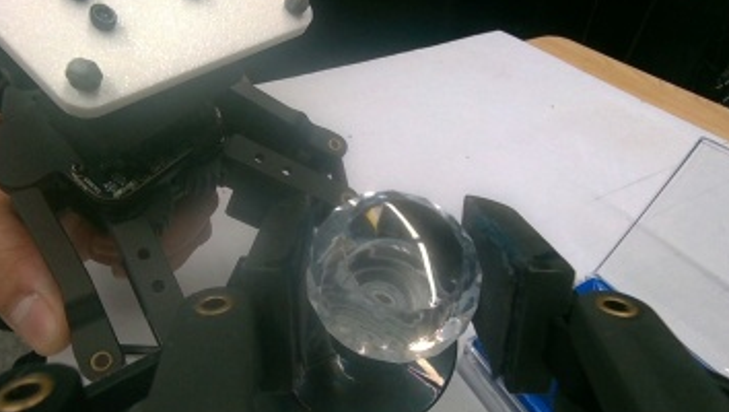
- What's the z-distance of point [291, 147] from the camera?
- About 16.6 cm
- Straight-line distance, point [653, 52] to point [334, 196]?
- About 146.6 cm
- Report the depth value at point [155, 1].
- About 9.4 cm
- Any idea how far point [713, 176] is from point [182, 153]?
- About 37.2 cm
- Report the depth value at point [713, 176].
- About 33.6 cm
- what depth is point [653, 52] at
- About 129.3 cm
